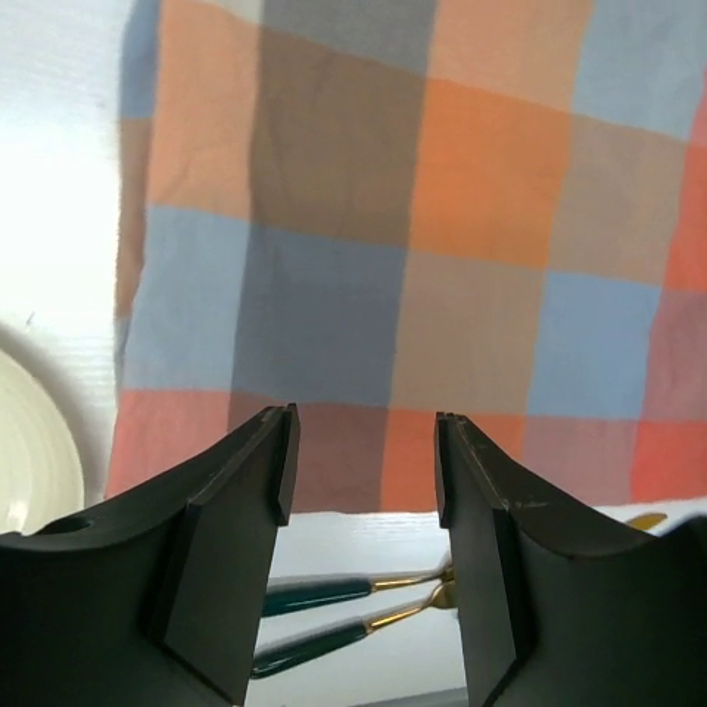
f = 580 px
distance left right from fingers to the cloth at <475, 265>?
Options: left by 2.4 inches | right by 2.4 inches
right by 2.4 inches
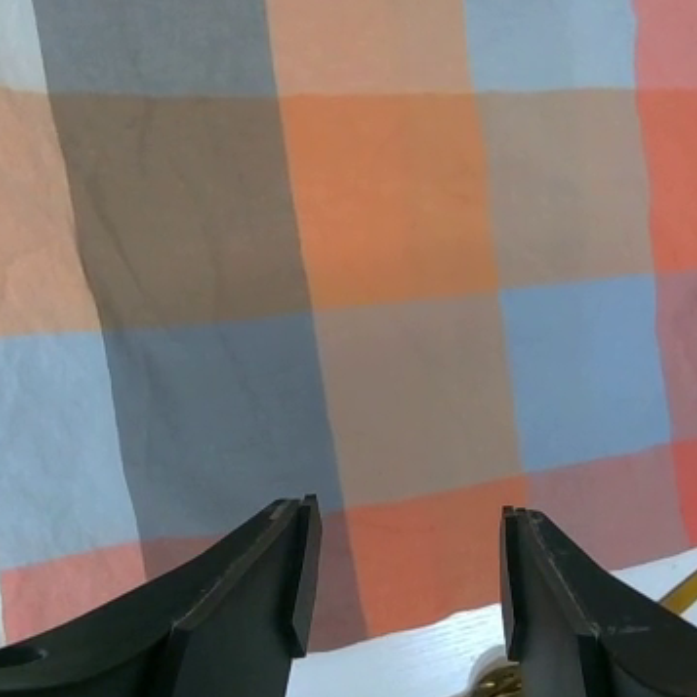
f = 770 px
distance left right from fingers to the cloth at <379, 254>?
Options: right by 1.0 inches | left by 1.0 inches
left by 1.0 inches
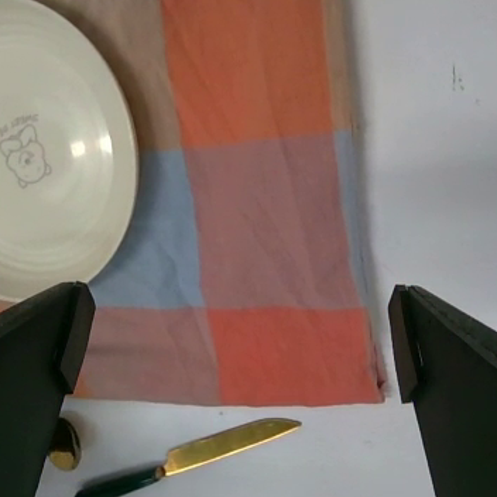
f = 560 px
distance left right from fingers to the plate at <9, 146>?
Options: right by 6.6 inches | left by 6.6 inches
left by 6.6 inches
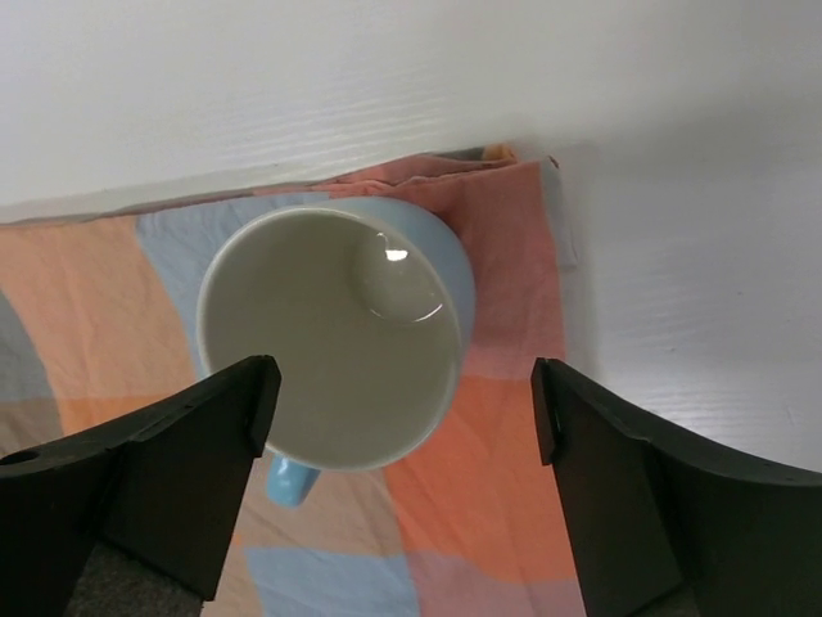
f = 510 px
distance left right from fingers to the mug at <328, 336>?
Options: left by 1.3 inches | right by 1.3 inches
left by 1.3 inches
